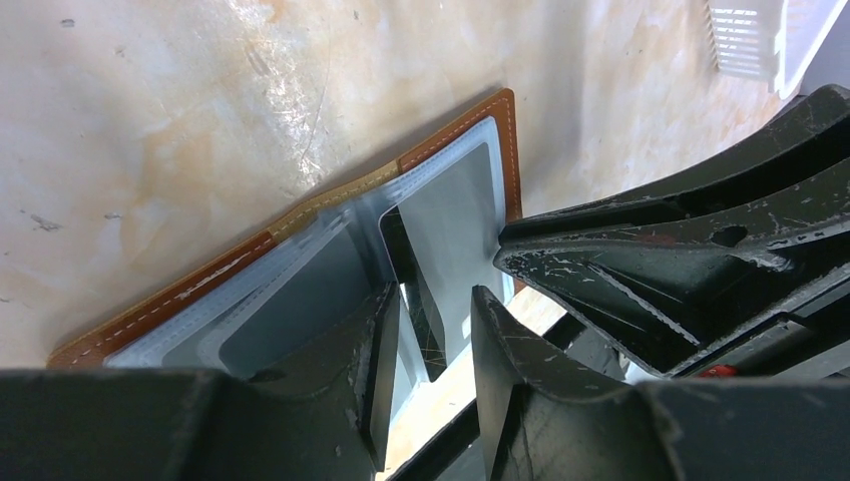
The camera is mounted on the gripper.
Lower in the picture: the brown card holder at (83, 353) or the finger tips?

The brown card holder at (83, 353) is lower in the picture.

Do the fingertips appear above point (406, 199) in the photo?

No.

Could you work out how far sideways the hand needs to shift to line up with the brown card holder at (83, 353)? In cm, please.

For the brown card holder at (83, 353): 8.2 cm left.

